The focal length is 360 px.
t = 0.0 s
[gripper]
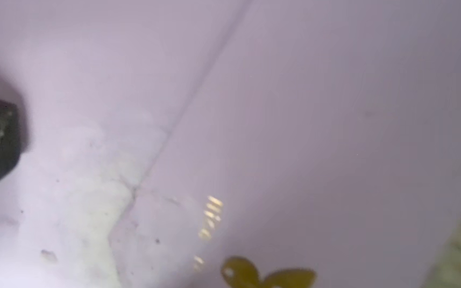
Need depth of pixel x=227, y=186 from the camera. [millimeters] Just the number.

72

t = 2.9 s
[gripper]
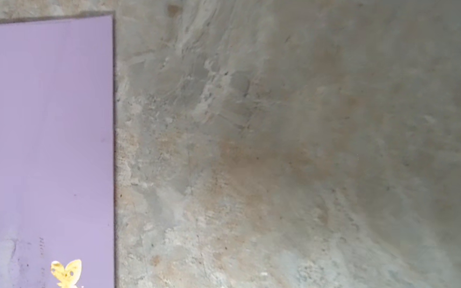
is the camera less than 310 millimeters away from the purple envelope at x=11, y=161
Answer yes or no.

yes

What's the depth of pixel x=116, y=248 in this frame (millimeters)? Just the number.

151

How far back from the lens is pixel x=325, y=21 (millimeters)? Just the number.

129

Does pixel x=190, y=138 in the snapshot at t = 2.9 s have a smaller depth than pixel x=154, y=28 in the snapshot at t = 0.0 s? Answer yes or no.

no

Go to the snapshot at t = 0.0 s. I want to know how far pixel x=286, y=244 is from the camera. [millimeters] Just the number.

74

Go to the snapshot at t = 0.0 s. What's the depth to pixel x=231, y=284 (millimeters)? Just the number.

79

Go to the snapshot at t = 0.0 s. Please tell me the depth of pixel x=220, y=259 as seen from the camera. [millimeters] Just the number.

78

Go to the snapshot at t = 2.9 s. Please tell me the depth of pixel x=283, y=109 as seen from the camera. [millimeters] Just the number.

135

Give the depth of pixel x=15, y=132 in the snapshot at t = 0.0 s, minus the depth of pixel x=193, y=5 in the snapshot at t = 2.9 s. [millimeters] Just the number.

-62

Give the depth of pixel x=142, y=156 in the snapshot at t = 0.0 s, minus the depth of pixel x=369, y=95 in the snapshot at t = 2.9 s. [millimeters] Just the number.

-58

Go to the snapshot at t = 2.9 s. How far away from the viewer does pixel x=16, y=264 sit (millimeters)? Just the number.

157

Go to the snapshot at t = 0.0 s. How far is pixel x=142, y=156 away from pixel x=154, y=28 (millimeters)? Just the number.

24

